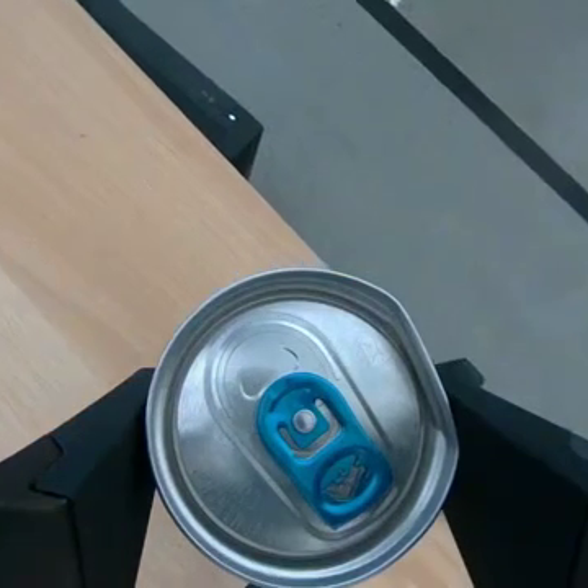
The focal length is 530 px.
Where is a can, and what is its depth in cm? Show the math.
Position in the image: (301, 427)
Edges: (161, 491), (435, 373)
Span in the image = sqrt((435 - 161)^2 + (491 - 373)^2) = 298 px
Real span ≈ 5.1 cm
Depth = focal length * real span / span in the image = 530 * 5.1 / 298 = 9.1 cm
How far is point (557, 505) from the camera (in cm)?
6.4
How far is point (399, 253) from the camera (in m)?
1.31
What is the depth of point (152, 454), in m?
0.09
